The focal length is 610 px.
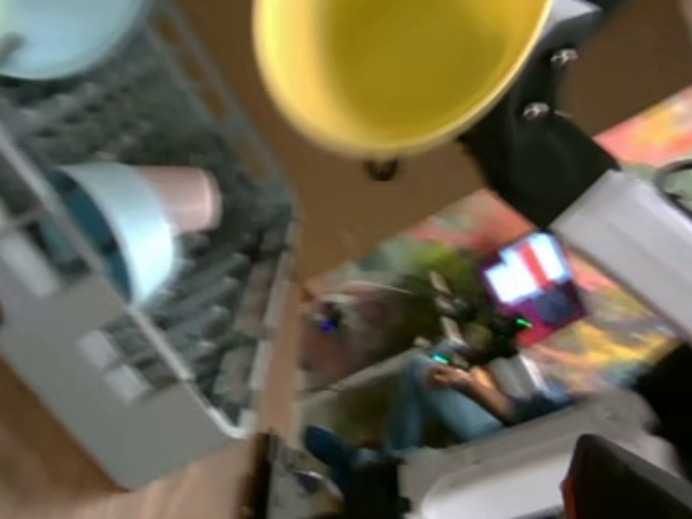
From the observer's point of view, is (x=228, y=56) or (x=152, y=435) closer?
(x=152, y=435)

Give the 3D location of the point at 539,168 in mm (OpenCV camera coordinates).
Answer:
(107, -51, 351)

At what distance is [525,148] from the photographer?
0.343 meters

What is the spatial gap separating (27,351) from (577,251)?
361 millimetres

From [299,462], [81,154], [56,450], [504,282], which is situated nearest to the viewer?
[56,450]

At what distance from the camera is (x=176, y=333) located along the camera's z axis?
0.508 meters

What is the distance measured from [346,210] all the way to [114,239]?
1.886 feet

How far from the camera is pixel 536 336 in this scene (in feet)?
7.393

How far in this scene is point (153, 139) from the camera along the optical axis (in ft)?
2.196

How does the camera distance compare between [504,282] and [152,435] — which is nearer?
[152,435]

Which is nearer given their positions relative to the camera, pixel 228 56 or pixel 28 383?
pixel 28 383

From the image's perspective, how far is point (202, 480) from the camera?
1.763 feet

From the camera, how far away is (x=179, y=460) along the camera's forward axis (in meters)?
0.429

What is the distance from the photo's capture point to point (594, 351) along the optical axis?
2342 mm

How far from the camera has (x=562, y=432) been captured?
47.7 cm

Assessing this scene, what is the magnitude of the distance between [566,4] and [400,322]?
7.405 ft

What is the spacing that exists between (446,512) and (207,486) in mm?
210

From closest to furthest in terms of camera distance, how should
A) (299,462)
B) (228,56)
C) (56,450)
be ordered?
(56,450), (299,462), (228,56)

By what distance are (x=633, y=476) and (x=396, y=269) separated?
2.456 meters

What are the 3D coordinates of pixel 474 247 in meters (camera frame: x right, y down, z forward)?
(0.500, -0.049, 2.461)

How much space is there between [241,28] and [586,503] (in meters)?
0.779

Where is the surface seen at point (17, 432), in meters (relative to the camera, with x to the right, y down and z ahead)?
(-0.216, 0.114, 0.377)

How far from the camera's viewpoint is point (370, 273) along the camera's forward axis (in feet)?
8.412
